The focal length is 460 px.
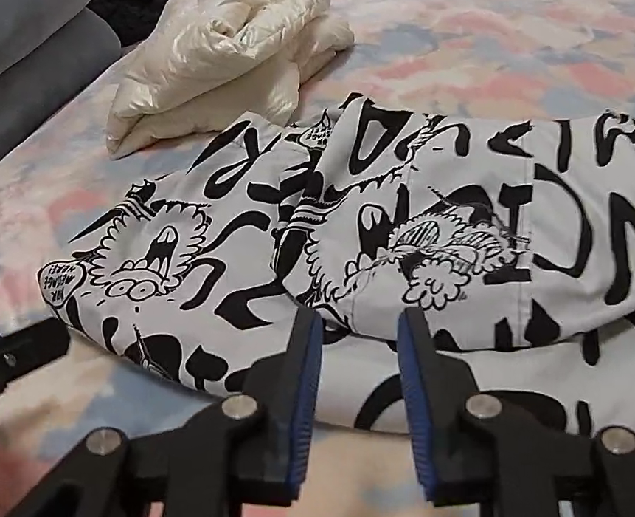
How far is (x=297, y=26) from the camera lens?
526 mm

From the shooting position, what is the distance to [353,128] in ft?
1.224

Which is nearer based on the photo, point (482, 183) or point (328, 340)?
point (328, 340)

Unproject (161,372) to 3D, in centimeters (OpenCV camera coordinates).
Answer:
(-9.7, 7.2, 26.4)

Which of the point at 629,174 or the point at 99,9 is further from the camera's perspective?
the point at 99,9

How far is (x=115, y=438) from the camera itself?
74mm

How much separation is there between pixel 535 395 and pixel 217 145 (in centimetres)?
36.8

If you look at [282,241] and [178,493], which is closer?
[178,493]

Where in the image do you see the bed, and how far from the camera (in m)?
(579, 33), 0.557 m

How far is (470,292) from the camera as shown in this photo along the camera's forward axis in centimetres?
22.1

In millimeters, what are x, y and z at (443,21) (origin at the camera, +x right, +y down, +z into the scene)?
(218, -413, 690)

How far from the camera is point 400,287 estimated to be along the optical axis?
0.798 ft

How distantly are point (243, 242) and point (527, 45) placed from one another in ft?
1.683

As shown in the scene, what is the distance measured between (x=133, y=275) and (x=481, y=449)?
31.9 cm

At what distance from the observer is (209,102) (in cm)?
52.0

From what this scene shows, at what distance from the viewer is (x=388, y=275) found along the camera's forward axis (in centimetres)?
25.3

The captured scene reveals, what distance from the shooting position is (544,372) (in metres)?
0.195

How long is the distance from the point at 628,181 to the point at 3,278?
23.58 inches

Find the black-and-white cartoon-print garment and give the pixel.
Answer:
[475, 255]
